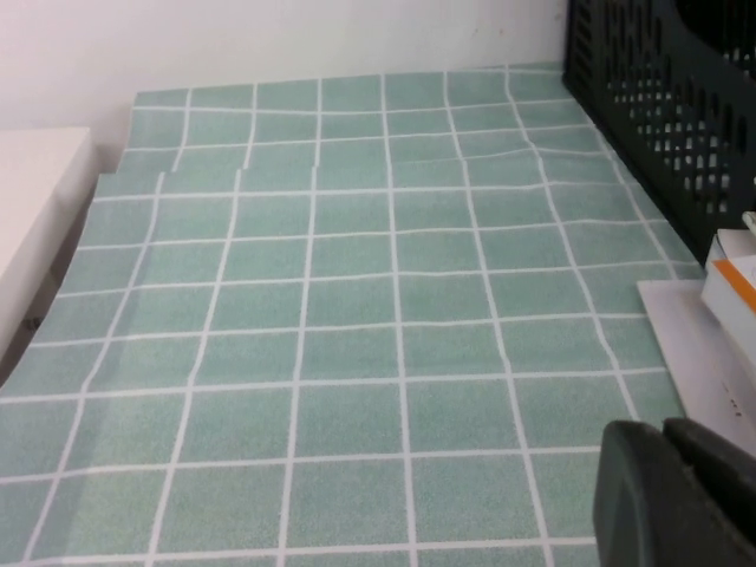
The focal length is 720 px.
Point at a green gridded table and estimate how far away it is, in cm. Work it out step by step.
Location: (356, 297)
Opposite edges: (46, 315), (644, 315)
Apparent span = 644 − 46 = 598 px
Physical span ≈ 30.4 cm
Depth = focal length × physical span / apparent span = 720 × 30.4 / 598 = 36.6 cm
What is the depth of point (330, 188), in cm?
45.3
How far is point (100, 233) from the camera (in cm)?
42.8
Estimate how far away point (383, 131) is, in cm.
51.8
